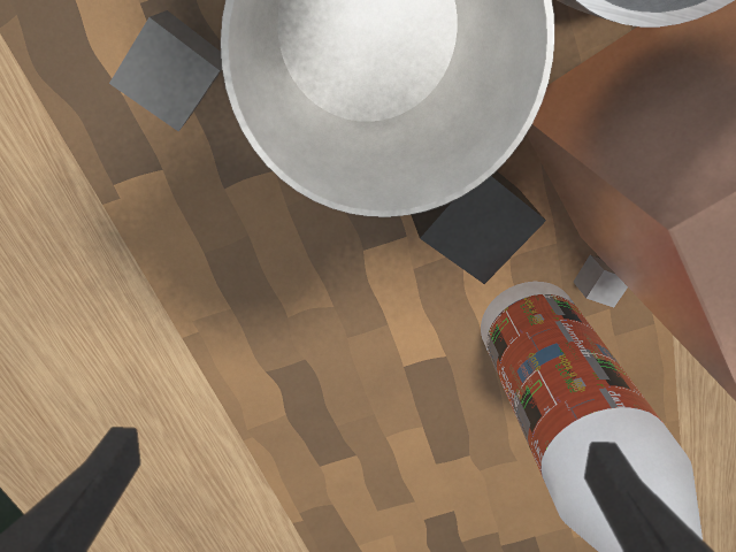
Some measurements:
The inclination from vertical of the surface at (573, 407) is 0°.
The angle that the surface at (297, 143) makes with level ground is 85°.
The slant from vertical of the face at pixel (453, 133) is 6°.
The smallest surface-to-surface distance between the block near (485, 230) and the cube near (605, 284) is 6 centimeters.
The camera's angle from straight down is 29°.
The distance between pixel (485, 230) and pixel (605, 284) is 9 centimeters.
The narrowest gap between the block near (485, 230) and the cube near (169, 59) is 11 centimeters.
